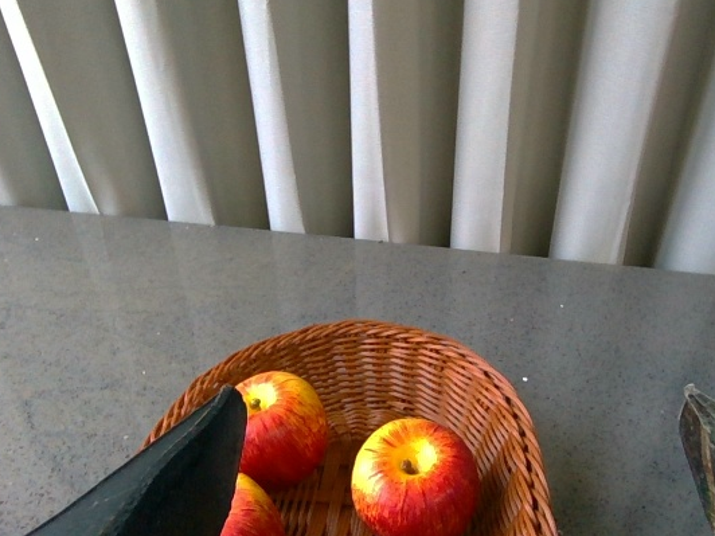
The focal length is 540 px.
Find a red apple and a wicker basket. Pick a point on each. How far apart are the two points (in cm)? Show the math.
Red apple: pixel (414, 481), depth ≈ 28.2 cm
Wicker basket: pixel (375, 372), depth ≈ 41.9 cm
Gap in the image plane ≈ 4.7 cm
Depth gap = 41.9 - 28.2 = 13.7 cm
Straight-line distance = √(gap in the image plane² + depth gap²) = √(4.7² + 13.7²) = 14.5 cm
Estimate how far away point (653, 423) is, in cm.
43.6
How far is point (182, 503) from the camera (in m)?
0.077
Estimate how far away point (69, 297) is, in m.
0.593
